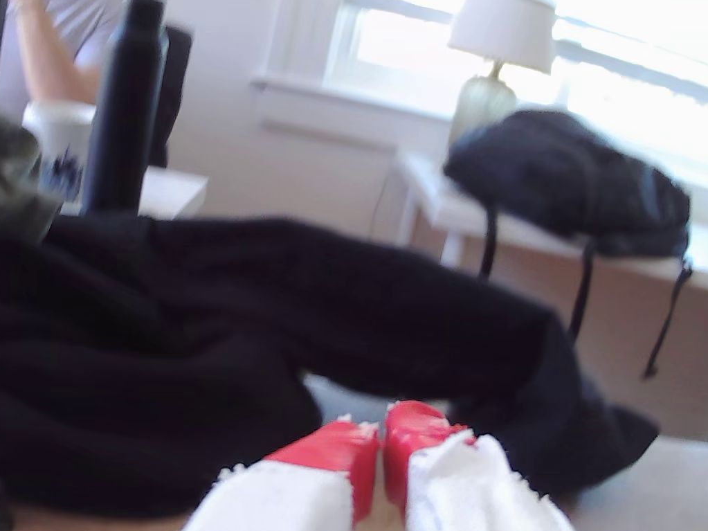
From the camera's viewpoint, the farther of the point at (642, 518) and the point at (704, 101) is the point at (704, 101).
The point at (368, 184) lies at roughly 1.4 m from the camera.
The estimated distance from the point at (704, 101) to the point at (250, 32) is 0.9 m.
From the point at (311, 174) to the point at (231, 14) it is 0.3 m.
From the viewpoint of this photo, the point at (231, 14) is 1.3 m away.
The 3D distance between the point at (642, 518) and the point at (678, 27) comes to 1.2 m.
